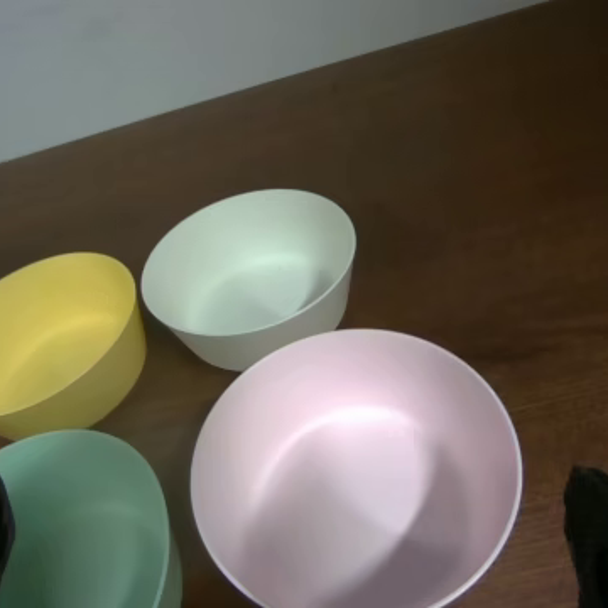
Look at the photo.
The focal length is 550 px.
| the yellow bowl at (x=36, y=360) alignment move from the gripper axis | 15.1cm to the left, 10.5cm down |
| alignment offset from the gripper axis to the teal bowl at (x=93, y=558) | 8.1cm to the left, 13.4cm down |
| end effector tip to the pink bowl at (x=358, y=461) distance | 15.9cm |
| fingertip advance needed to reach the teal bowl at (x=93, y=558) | 10.2cm |
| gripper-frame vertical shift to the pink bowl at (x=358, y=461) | 9.5cm down |
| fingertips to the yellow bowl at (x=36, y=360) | 29.1cm |
